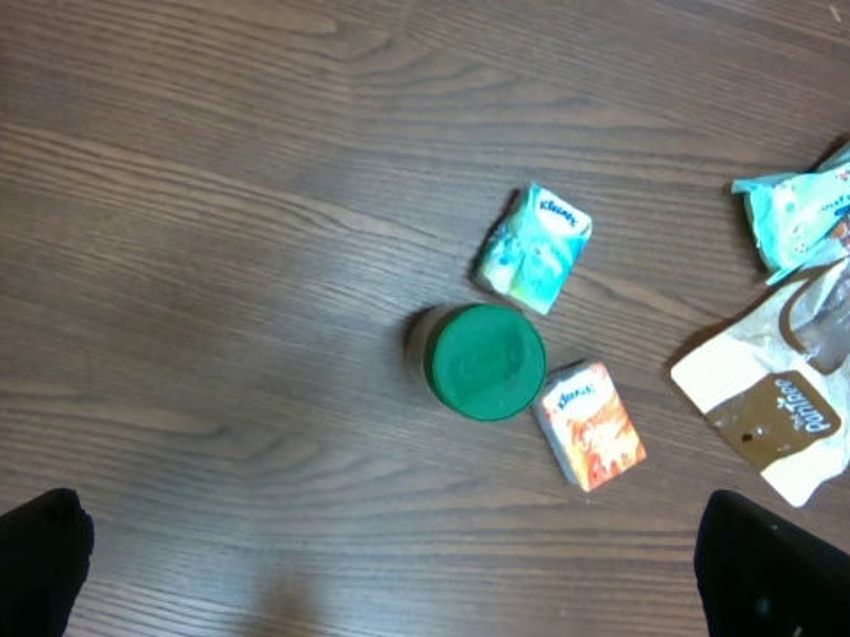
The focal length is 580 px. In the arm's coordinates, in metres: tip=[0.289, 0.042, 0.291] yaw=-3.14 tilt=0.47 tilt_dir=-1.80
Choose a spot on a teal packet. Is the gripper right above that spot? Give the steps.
Teal packet: at (797, 204)
Going straight down, the gripper lands at: (316, 367)
Error right in the picture ≈ 0.330 m
Error up in the picture ≈ 0.116 m
Picture right, in the arm's axes = (cos(yaw), sin(yaw)) = (cos(-3.14), sin(-3.14)) = (-1.000, -0.002)
Picture up, in the arm's axes = (-sin(yaw), cos(yaw)) = (0.002, -1.000)
Move = error right × picture right + error up × picture up = 0.330 × (-1.000, -0.002) + 0.116 × (0.002, -1.000) = (-0.330, -0.117) m
Target = tip + move = (0.289, 0.042) + (-0.330, -0.117) = (-0.041, -0.075) m
Length of the move = √((-0.330)² + (-0.117)²) = 0.350 m
Lined up (within 0.02 m)? 0.350 ≥ 0.02, so no
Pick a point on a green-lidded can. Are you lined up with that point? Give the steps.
Green-lidded can: at (479, 354)
Going straight down, the gripper lands at: (316, 367)
Error right in the picture ≈ 0.086 m
Error up in the picture ≈ 0.015 m
Picture right, in the arm's axes = (cos(yaw), sin(yaw)) = (cos(-3.14), sin(-3.14)) = (-1.000, -0.002)
Picture up, in the arm's axes = (-sin(yaw), cos(yaw)) = (0.002, -1.000)
Move = error right × picture right + error up × picture up = 0.086 × (-1.000, -0.002) + 0.015 × (0.002, -1.000) = (-0.086, -0.015) m
Target = tip + move = (0.289, 0.042) + (-0.086, -0.015) = (0.203, 0.027) m
Length of the move = √((-0.086)² + (-0.015)²) = 0.087 m
Lined up (within 0.02 m)? 0.087 ≥ 0.02, so no
